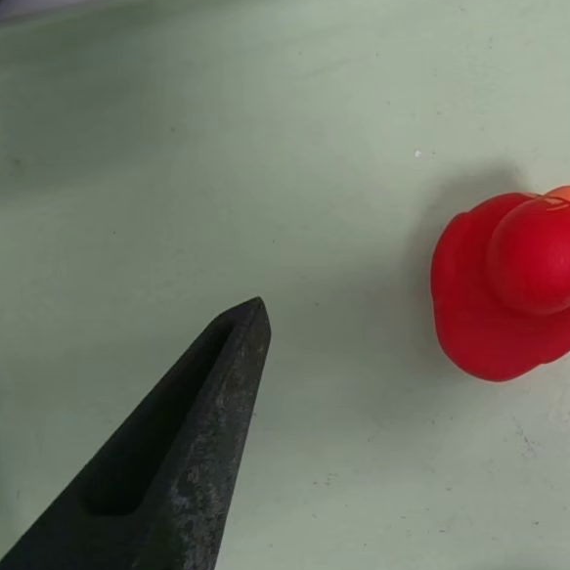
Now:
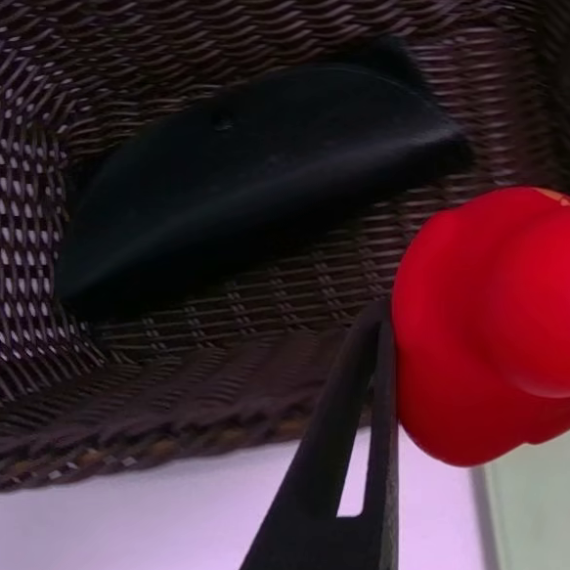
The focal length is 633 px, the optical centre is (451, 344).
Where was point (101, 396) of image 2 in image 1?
out of view
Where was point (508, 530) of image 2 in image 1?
out of view
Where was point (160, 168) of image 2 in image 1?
out of view
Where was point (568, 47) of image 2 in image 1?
out of view
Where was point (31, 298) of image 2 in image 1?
out of view
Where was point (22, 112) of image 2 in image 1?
out of view
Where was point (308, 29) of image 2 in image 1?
out of view
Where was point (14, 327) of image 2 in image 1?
out of view
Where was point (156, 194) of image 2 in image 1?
out of view
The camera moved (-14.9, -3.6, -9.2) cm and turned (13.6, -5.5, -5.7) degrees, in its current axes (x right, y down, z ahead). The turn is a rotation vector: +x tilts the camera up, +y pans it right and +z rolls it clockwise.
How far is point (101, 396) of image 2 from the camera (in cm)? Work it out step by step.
Match in image 1: out of view, so can't triangulate
Depth by eye ≈ 24.3 cm
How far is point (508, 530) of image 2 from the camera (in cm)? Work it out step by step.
Match in image 1: out of view, so can't triangulate
Depth by eye ≈ 28.1 cm
